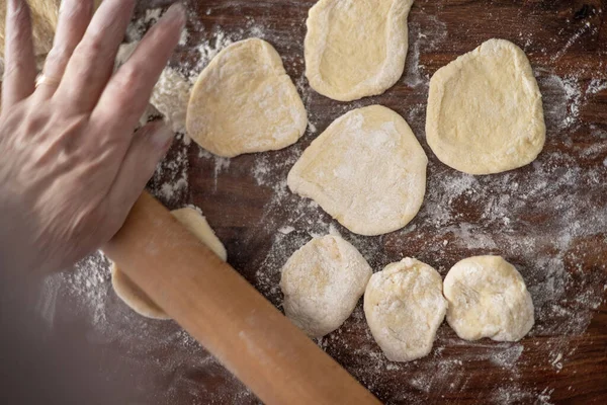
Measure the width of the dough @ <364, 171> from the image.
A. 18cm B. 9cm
B

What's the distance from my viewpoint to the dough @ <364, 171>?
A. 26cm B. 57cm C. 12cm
B

